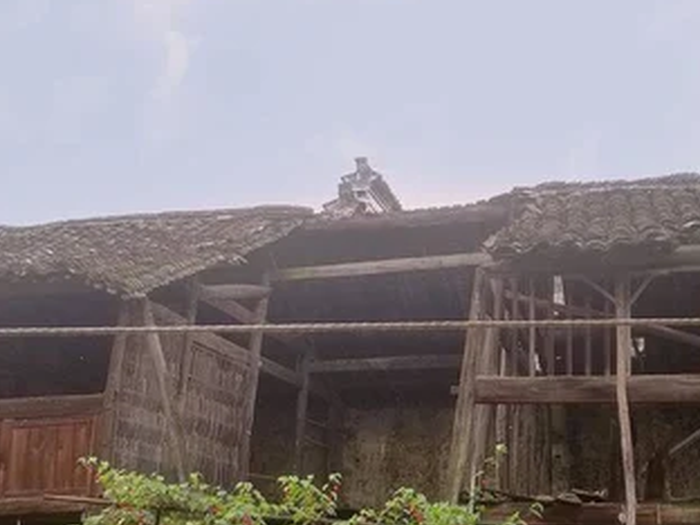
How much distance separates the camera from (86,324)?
11.0 m

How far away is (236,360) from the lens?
11612mm

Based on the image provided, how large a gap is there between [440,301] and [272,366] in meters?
2.45

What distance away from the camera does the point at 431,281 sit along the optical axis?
11.8 meters

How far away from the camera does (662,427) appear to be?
12000 mm

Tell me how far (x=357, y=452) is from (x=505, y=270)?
576 centimetres

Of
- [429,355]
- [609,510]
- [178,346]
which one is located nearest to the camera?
[609,510]

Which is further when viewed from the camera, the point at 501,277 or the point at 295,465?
the point at 295,465

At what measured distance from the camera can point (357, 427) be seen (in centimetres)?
1416

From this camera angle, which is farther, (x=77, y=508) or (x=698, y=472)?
(x=698, y=472)

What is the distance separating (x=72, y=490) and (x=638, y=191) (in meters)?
7.83

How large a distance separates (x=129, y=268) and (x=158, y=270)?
0.35m

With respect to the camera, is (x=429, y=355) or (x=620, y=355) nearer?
(x=620, y=355)

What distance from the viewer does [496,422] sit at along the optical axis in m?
9.61

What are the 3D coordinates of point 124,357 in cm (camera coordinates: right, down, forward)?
(-243, 105, 1007)

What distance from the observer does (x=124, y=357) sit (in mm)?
10073

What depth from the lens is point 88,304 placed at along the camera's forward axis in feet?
36.3

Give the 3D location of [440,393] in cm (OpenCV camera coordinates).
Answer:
(140, 203, 1378)

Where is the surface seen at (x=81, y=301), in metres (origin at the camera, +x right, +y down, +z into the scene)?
(-3.15, 0.48, 11.10)

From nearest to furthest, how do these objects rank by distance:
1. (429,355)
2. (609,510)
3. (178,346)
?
1. (609,510)
2. (178,346)
3. (429,355)

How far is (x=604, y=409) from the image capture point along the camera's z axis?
475 inches

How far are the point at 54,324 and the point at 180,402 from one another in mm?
2009

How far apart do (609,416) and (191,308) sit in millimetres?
5749
